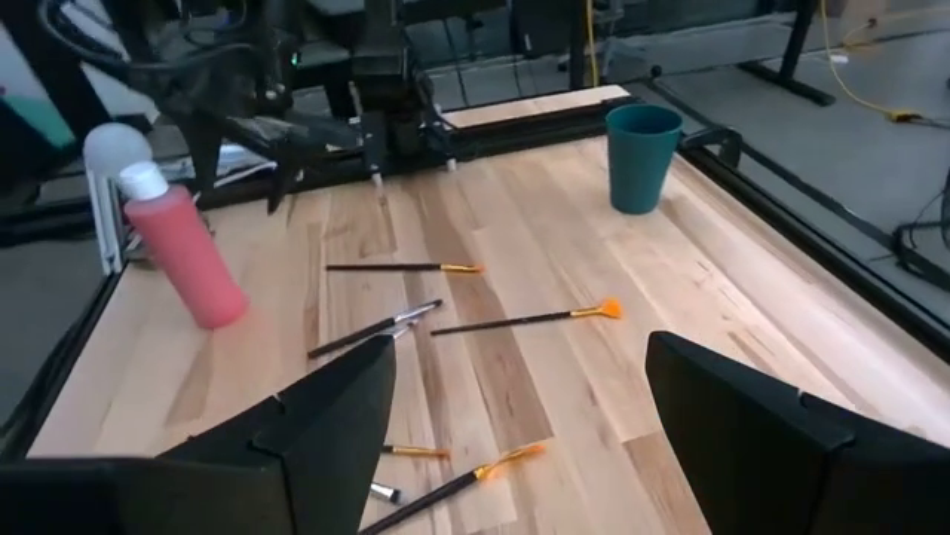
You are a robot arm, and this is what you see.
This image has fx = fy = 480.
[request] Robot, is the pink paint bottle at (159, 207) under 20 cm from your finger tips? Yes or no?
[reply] No
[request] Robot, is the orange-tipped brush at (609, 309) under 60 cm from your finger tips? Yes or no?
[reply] Yes
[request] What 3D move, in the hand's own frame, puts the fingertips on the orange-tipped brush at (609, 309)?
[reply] Right: 10.6 cm, down: 14.0 cm, forward: 31.3 cm
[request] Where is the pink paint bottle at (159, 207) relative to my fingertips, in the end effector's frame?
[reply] Left: 28.2 cm, down: 3.8 cm, forward: 29.3 cm
